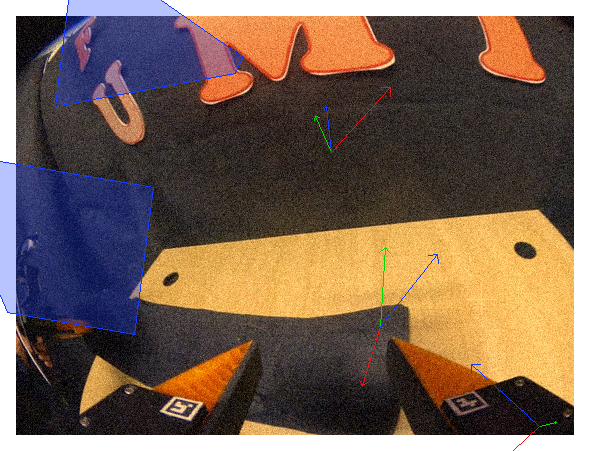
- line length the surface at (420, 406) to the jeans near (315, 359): 23 centimetres
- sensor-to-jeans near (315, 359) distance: 27 centimetres
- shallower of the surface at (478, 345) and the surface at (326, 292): The surface at (478, 345)
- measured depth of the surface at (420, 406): 7 centimetres
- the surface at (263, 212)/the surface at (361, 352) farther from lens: The surface at (263, 212)
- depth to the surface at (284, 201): 56 centimetres
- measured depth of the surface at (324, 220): 58 centimetres
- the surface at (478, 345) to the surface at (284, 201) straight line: 50 centimetres
